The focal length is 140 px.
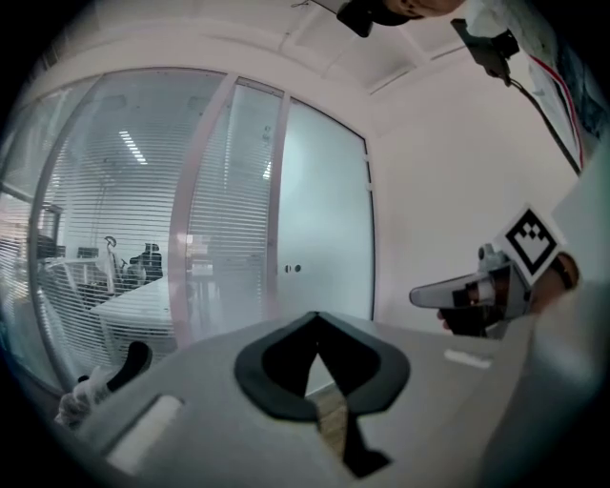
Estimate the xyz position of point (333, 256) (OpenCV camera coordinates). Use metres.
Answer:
(0.165, 0.097, 0.907)

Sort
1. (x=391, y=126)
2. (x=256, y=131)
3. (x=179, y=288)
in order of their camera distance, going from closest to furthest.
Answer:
(x=179, y=288)
(x=256, y=131)
(x=391, y=126)

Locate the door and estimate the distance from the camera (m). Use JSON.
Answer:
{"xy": [323, 220], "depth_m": 0.888}

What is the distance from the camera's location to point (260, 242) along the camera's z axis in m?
0.66

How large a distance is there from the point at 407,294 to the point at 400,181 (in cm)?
103.2

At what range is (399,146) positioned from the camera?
3.732 feet

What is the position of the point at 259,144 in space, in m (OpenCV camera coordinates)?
(-0.259, -0.532, 0.674)

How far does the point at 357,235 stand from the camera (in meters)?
1.05

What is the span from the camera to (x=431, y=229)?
934 millimetres

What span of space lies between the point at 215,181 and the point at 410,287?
152.3cm

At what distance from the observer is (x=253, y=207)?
0.65 meters

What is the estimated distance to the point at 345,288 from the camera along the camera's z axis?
94.7 cm

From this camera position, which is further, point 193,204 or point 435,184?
point 435,184

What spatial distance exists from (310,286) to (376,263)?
2.134ft

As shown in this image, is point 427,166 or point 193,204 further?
point 427,166

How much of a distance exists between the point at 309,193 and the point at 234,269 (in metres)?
0.59

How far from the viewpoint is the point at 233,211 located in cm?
60.3

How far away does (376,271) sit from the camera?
1.11 m
